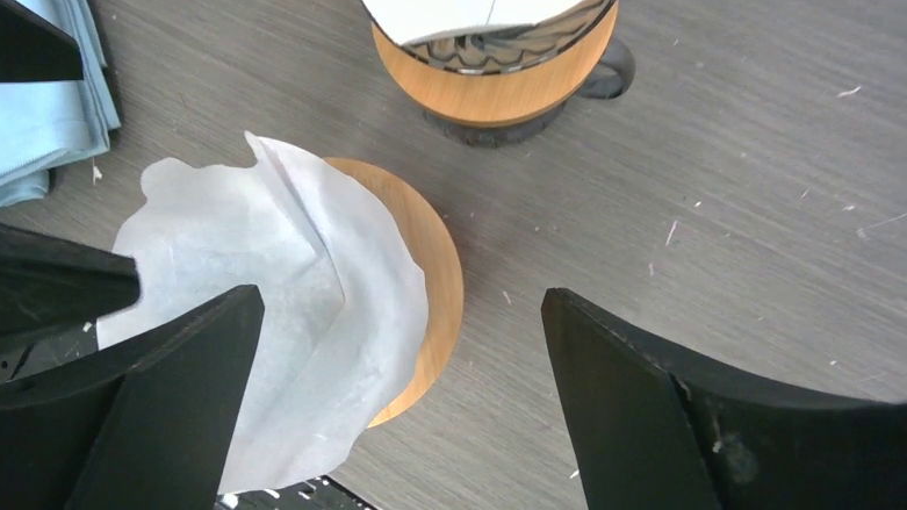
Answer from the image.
[request] tcp to the round wooden collar at 498,100 along the approach axis, how far
[reply] 4.9 inches
[request] Give the lateral move that would center the gripper on the round wooden collar at 498,100.
[reply] Right 1.8 inches
